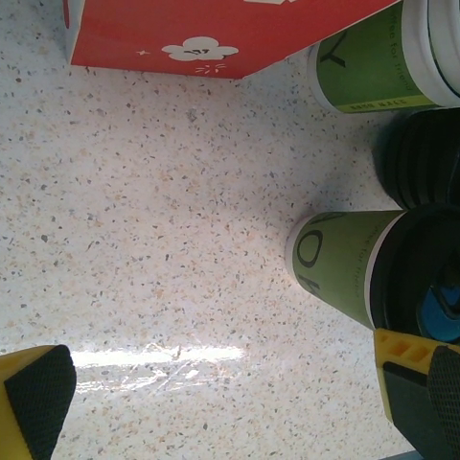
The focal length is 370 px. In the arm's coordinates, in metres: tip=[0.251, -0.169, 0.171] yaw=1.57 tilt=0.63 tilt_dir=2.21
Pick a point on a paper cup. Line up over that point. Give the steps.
Paper cup: pixel (337, 271)
Spot straight below the gripper: (122, 259)
Gap right in the image ~ 0.111 m
Gap up in the image ~ -0.006 m
Image right, in the arm's axes = (cos(yaw), sin(yaw)) = (cos(1.57), sin(1.57)) = (0.001, 1.000)
Image up, in the arm's axes = (-sin(yaw), cos(yaw)) = (-1.000, 0.001)
Move = gap right * image right + gap up * image up = 0.111 * (0.001, 1.000) + (-0.006) * (-1.000, 0.001) = (0.006, 0.111) m
Goal = tip + move = (0.251, -0.169) + (0.006, 0.111) = (0.257, -0.058) m
Length of the move = sqrt(0.006**2 + 0.111**2) = 0.111 m
Lined up to begin with (within 0.02 m)? 0.111 >= 0.02, so no
